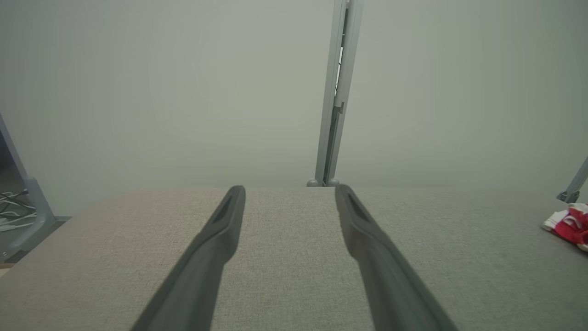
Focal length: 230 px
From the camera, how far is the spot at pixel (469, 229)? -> about 14.8 inches
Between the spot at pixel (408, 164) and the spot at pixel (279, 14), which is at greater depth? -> the spot at pixel (408, 164)
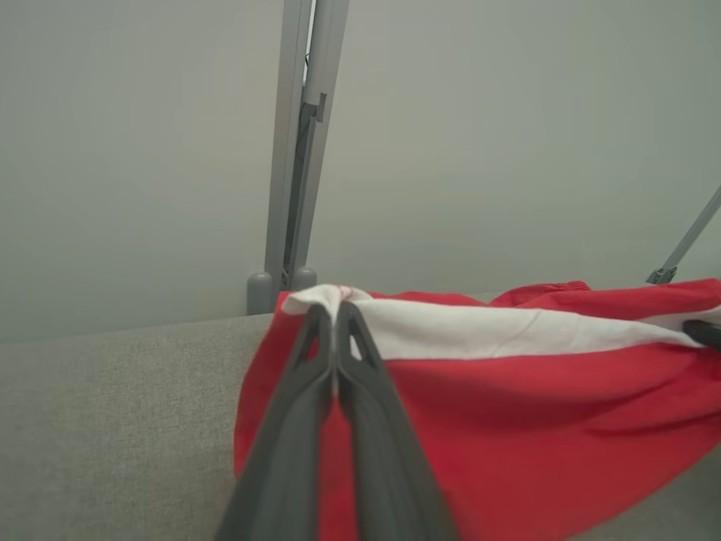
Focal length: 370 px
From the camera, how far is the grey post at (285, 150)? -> about 19.9 inches
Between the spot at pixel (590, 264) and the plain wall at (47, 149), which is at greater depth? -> the spot at pixel (590, 264)
